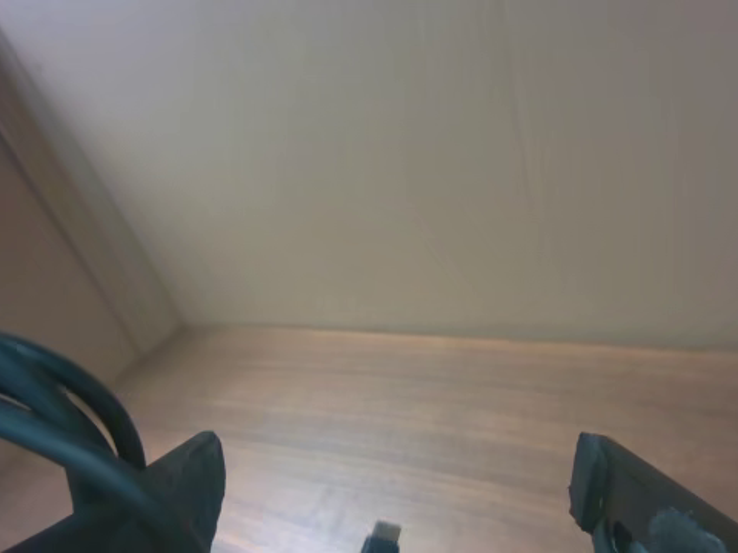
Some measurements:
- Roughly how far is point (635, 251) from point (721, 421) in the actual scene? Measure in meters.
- The distance is about 0.198 meters.
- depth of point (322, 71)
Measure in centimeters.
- Estimated at 62.6 centimeters.
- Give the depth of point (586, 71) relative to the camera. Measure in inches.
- Somewhere near 18.8 inches.
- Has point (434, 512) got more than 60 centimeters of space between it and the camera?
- No
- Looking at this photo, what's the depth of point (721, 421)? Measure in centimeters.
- Close to 47.1 centimeters.
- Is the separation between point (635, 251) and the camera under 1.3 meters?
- Yes
